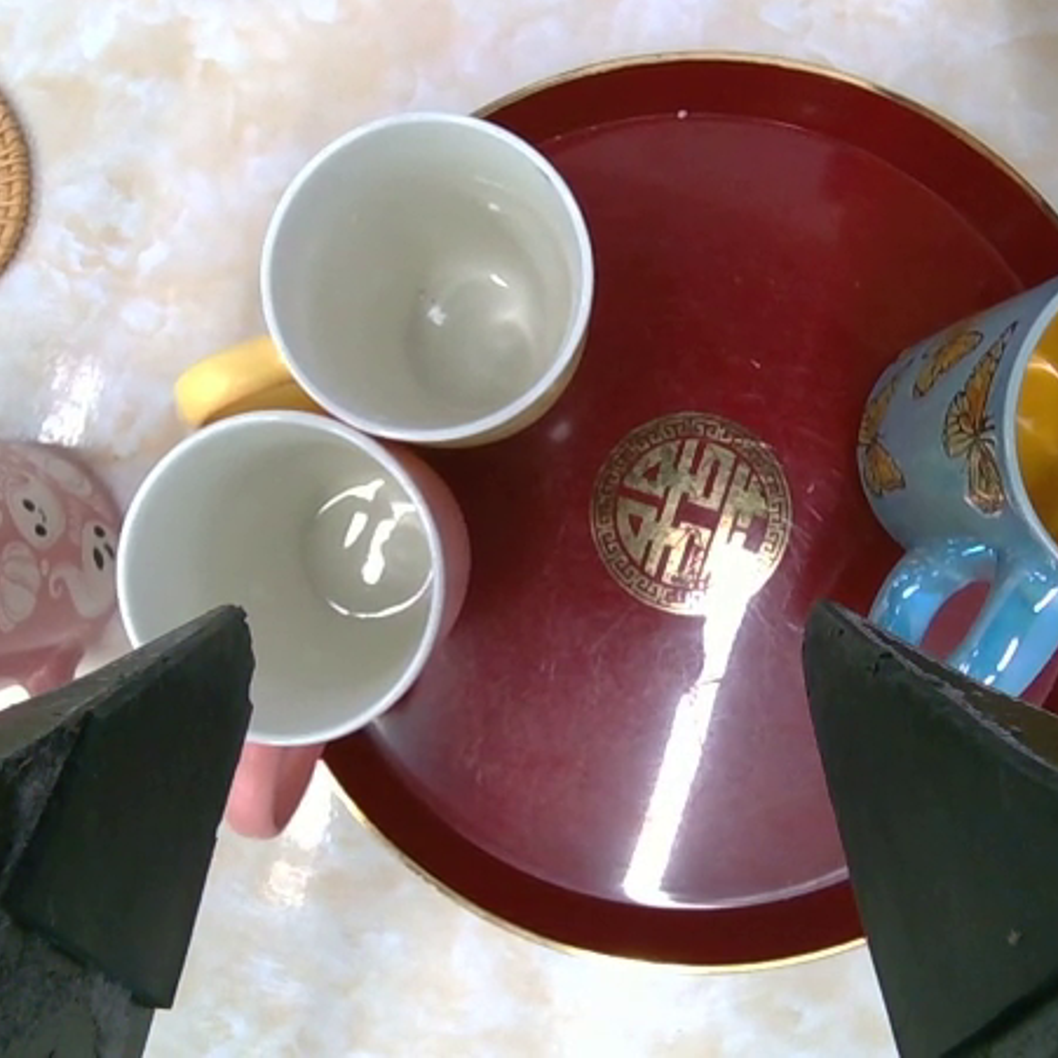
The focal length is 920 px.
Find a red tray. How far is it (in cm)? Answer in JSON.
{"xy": [597, 765], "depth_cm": 32.4}
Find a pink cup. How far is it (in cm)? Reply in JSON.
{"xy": [285, 517], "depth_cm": 29.1}
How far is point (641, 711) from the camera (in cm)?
32.4
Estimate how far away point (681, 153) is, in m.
0.321
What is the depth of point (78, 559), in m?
0.297
